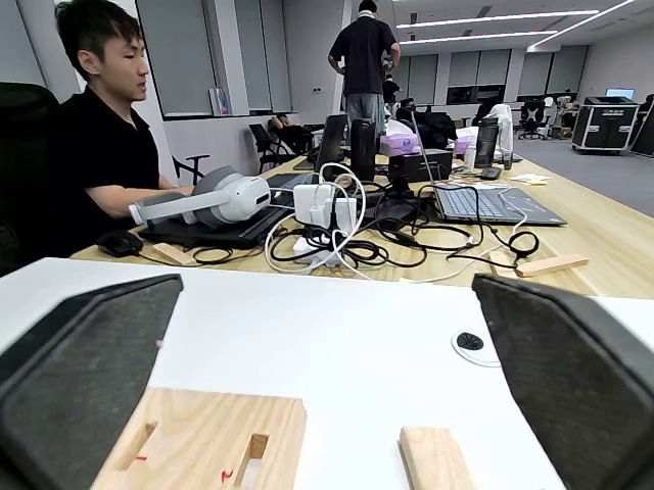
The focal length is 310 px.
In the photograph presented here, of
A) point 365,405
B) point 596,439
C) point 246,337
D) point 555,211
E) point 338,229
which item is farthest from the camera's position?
point 555,211

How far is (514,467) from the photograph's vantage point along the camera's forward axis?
21.7cm

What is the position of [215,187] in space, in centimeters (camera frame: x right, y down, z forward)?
(-21.8, -14.8, 60.5)

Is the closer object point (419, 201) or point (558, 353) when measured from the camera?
point (558, 353)

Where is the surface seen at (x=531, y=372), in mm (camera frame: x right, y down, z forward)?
(46, 25, 70)

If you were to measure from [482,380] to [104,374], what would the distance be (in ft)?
1.001

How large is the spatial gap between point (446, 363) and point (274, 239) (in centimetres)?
42.5

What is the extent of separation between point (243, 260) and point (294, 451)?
385 mm

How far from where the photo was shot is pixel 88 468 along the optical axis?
0.058 meters

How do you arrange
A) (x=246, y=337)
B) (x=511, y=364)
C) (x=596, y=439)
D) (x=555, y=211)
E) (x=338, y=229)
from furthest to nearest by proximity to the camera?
(x=555, y=211)
(x=338, y=229)
(x=246, y=337)
(x=511, y=364)
(x=596, y=439)

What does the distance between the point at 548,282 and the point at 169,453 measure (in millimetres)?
498

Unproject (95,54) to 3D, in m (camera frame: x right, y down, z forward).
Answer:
(-0.590, -0.534, 0.786)

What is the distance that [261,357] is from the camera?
0.324 m

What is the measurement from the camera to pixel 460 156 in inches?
57.75

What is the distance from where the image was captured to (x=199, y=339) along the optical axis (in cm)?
35.3

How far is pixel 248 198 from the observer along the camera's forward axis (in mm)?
615

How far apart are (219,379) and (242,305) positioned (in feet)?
0.406

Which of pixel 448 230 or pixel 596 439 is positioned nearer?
pixel 596 439

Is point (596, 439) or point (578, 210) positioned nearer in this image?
point (596, 439)

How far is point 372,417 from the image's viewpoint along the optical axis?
25.7 centimetres

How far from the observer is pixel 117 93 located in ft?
2.766

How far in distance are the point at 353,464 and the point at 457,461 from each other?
2.80 inches

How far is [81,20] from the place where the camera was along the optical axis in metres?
0.753
